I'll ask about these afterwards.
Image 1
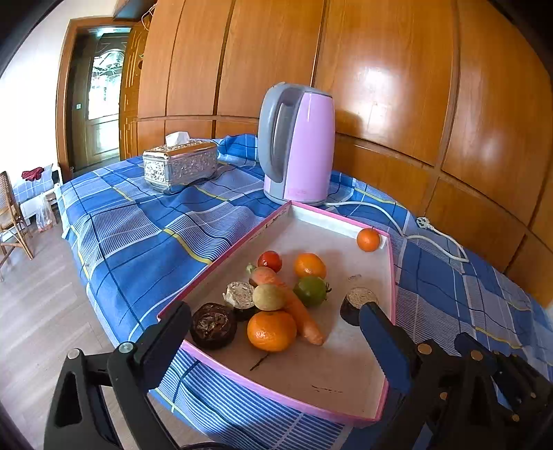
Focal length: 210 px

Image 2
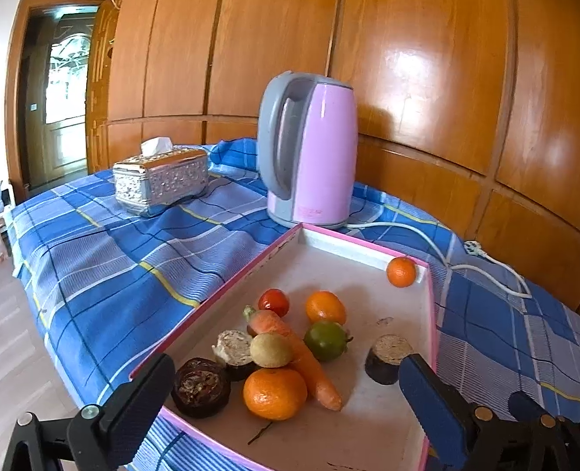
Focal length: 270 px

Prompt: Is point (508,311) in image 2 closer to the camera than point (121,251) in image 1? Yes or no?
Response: no

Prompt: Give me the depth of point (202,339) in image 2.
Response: about 20.3 centimeters

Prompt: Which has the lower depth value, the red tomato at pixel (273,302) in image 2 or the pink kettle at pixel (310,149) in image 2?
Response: the red tomato

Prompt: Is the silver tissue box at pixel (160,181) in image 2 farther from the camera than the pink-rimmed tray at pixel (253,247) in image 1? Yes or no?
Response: yes

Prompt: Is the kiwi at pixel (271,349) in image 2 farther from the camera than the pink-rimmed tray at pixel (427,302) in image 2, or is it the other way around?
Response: the pink-rimmed tray

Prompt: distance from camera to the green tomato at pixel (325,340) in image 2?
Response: about 19.1 centimeters

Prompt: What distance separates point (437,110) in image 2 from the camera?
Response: about 45.0 centimeters

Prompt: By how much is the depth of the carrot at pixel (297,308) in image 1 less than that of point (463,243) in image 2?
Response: 30.9 centimeters

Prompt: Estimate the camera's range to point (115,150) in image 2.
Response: about 107.2 centimeters

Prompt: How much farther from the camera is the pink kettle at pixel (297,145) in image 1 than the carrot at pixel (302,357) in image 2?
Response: 18.8 centimeters

